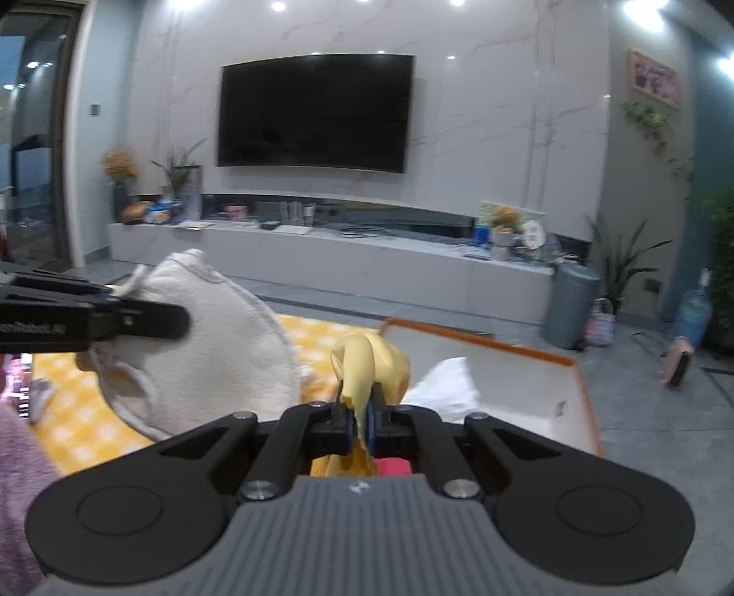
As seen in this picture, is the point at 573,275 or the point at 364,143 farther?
the point at 364,143

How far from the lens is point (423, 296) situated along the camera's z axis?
1842 millimetres

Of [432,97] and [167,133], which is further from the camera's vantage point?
[167,133]

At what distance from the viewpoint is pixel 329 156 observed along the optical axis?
1795mm

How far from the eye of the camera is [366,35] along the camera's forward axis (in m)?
1.53

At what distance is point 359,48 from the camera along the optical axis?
157.2 centimetres

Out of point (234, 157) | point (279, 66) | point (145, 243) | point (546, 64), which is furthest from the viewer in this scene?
point (145, 243)

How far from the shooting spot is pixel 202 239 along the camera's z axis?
2.01 meters

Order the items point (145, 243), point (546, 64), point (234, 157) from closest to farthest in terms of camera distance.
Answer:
point (546, 64) < point (234, 157) < point (145, 243)

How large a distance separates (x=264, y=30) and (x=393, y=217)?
1531mm

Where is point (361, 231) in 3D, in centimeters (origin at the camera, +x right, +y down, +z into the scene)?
(-1.7, -45.9, 200.6)

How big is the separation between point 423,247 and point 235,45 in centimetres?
185.9

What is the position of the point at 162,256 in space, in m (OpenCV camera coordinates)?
(-1.441, -0.378, 2.138)

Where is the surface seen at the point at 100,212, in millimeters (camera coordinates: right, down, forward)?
(-2204, -807, 2170)

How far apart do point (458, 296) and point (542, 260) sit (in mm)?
545

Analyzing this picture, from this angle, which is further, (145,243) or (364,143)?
(145,243)

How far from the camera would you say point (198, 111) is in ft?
6.25

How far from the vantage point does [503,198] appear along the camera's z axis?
69.42 inches

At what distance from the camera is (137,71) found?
183.3 centimetres

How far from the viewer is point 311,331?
2.264 feet

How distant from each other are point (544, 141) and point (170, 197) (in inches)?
97.23

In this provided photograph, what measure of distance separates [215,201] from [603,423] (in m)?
2.55

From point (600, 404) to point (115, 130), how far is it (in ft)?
12.14
